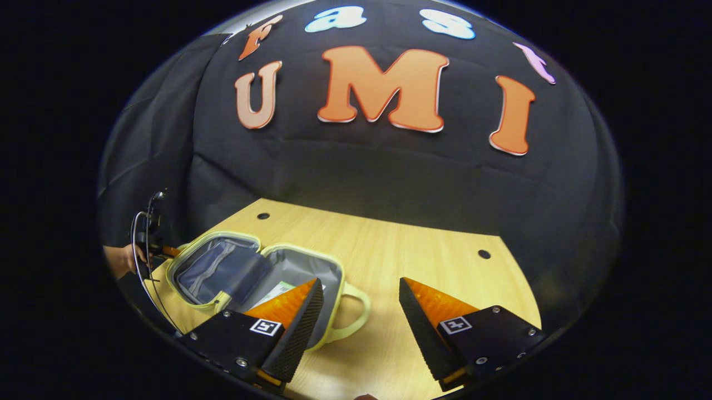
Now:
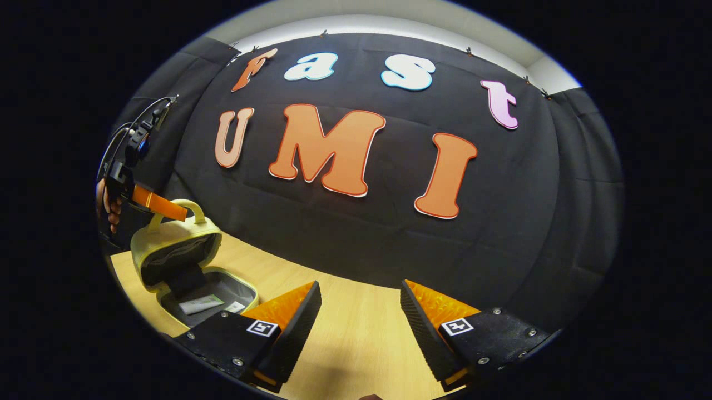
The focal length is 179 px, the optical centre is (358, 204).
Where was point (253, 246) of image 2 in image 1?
[310, 205]
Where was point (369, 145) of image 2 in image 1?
[438, 81]
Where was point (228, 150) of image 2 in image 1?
[256, 109]
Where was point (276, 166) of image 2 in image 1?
[327, 111]
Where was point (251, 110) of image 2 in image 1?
[278, 63]
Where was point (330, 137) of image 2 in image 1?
[390, 73]
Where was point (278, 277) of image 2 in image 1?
[347, 237]
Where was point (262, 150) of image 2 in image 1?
[303, 101]
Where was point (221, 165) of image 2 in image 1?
[250, 128]
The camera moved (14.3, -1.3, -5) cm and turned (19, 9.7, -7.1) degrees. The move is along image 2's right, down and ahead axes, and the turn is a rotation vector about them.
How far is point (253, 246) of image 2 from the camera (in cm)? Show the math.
In image 1: (310, 205)
Lens distortion: too large to triangulate
Depth by eye: about 68.8 cm
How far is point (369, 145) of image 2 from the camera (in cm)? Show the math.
In image 1: (438, 81)
Lens distortion: too large to triangulate
Depth by eye: about 50.8 cm
